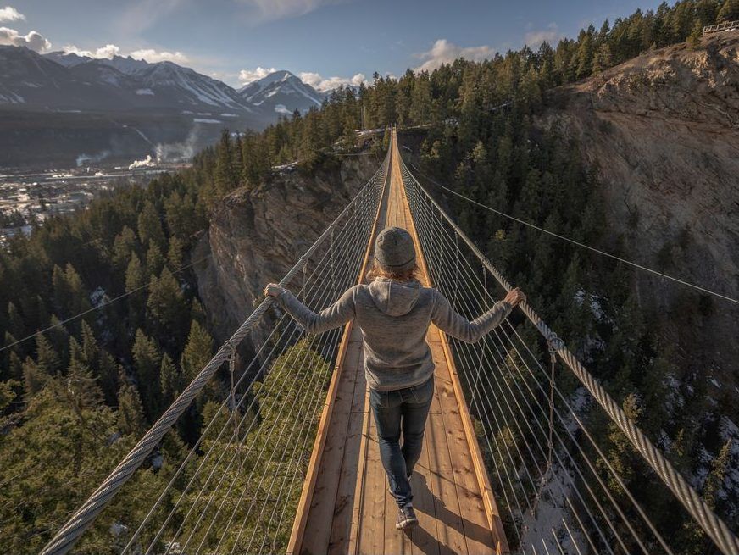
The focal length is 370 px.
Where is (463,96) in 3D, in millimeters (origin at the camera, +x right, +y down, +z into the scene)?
(8703, -16854, 34375)

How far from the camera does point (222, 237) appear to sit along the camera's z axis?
3056 cm

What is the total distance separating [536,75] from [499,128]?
626 cm

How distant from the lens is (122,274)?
1663 inches

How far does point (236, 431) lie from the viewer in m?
1.82

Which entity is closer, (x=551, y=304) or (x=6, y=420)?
(x=6, y=420)

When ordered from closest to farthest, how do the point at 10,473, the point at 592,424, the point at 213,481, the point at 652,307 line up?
the point at 10,473 → the point at 213,481 → the point at 592,424 → the point at 652,307

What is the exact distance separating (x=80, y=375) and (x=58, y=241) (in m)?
33.7

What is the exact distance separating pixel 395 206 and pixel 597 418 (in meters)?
14.0

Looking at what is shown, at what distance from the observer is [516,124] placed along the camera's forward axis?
3159 centimetres

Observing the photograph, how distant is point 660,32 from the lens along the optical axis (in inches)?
1200

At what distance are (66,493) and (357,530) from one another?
26.7ft

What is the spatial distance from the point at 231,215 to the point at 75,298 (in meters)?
19.7

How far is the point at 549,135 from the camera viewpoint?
31031 mm

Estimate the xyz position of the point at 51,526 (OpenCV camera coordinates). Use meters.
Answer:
(-5.63, 4.40, 6.54)

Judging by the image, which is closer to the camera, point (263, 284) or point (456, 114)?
point (263, 284)

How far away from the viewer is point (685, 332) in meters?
27.0

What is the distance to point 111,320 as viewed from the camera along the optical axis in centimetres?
3584

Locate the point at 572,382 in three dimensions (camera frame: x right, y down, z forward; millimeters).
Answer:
(10683, 5531, 19469)

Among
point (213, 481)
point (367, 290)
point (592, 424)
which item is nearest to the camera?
point (367, 290)

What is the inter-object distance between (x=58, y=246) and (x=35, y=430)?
46.1 metres

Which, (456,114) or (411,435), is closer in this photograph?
(411,435)

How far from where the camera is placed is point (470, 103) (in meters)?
30.4
